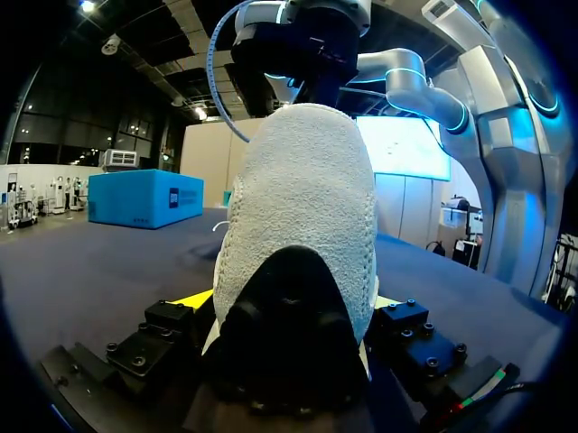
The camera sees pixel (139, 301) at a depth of 11.4 centimetres.
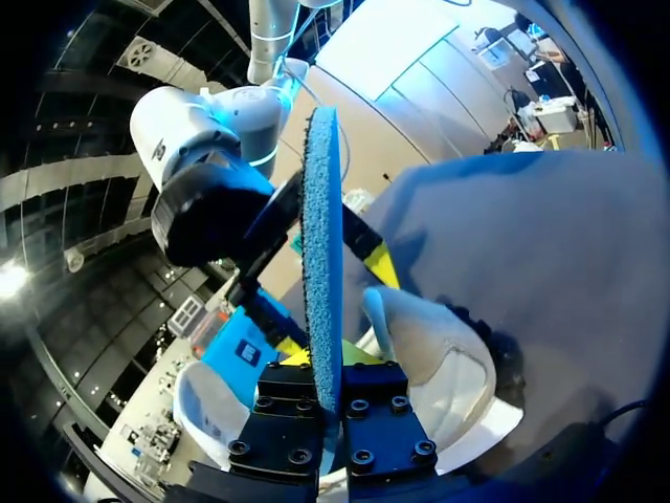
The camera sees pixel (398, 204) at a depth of 57.9 centimetres.
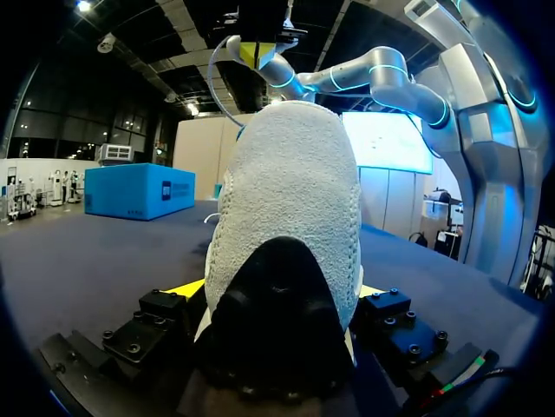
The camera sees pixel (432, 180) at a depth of 213.9 centimetres.
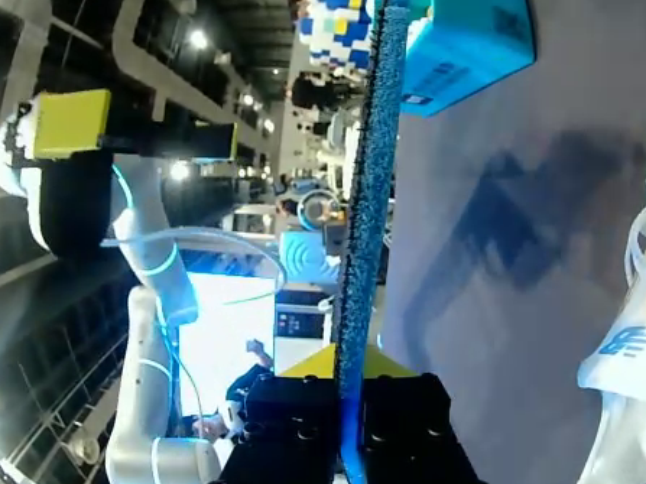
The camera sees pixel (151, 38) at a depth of 447.9 centimetres.
